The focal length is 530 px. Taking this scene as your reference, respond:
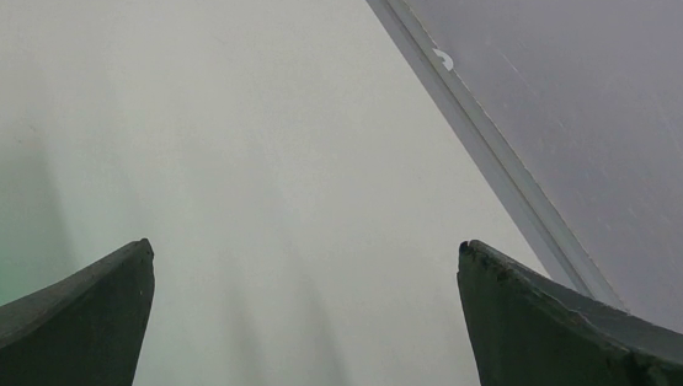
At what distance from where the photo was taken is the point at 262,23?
0.395 metres

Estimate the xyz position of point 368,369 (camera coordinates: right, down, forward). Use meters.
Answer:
(0.012, 0.080, 0.242)

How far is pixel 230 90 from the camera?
33.9 cm

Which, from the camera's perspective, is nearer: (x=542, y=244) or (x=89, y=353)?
(x=89, y=353)

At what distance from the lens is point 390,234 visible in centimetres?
29.5

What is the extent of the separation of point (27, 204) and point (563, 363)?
0.822ft

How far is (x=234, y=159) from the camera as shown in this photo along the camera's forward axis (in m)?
0.303

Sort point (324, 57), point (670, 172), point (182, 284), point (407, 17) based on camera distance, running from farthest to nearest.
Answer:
point (407, 17) > point (324, 57) > point (670, 172) > point (182, 284)

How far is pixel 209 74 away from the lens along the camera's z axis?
344 millimetres

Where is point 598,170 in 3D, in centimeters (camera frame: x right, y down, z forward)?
(16.5, -1.5, 35.2)

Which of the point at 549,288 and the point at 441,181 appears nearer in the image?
the point at 549,288

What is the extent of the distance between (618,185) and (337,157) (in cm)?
17.7

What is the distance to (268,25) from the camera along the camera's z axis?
0.395 metres

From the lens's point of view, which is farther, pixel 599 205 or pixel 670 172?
pixel 599 205

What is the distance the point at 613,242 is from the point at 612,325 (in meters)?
0.291

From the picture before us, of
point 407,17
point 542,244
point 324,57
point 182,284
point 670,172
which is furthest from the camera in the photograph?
point 407,17

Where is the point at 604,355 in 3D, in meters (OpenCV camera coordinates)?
(0.037, 0.023, 0.078)

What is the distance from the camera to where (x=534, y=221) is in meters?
0.360

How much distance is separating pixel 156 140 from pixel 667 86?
28.8 cm

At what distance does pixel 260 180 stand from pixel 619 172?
0.222m

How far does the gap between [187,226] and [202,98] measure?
98 millimetres

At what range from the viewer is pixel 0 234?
238mm

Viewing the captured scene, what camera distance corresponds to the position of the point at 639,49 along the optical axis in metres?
0.316
